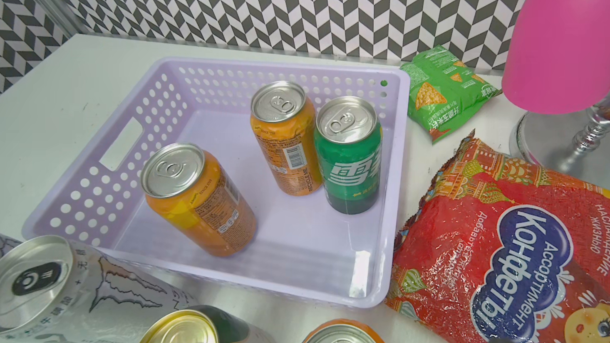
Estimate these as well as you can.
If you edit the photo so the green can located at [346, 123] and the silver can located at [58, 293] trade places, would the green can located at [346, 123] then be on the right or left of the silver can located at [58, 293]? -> Left
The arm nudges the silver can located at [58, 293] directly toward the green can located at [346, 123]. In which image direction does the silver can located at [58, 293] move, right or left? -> Right
